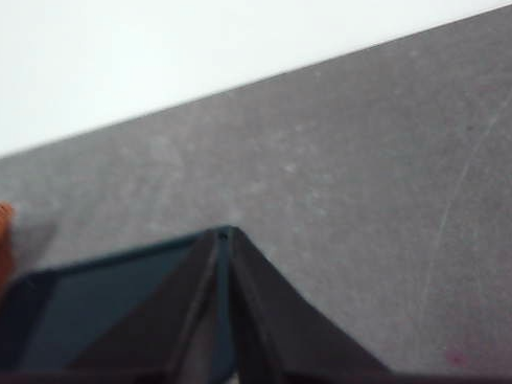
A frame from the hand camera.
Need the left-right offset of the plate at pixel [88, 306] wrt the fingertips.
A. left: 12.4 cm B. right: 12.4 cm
A
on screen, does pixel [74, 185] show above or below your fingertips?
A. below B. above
B
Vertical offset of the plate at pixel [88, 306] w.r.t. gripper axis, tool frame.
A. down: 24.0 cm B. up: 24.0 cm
A
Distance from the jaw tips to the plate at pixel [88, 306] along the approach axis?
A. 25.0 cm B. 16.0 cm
A
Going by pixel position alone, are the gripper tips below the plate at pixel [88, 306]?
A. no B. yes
A
